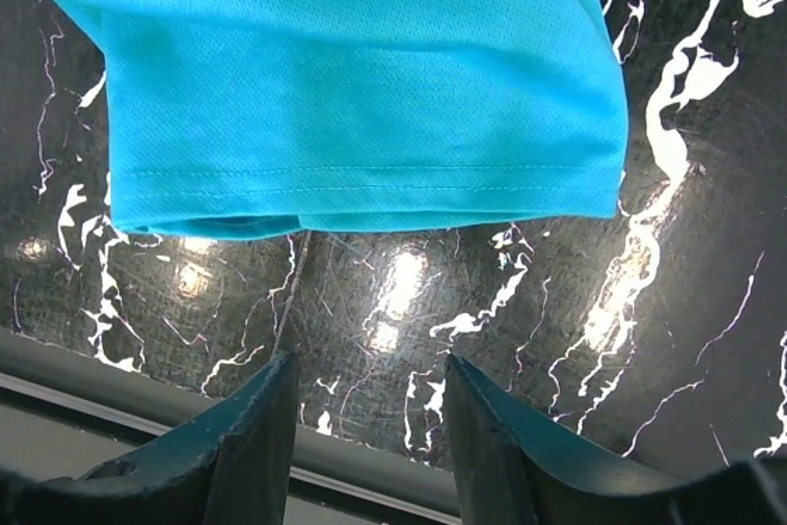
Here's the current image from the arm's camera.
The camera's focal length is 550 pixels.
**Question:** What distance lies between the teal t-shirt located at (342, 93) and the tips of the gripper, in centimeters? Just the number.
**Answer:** 9.1

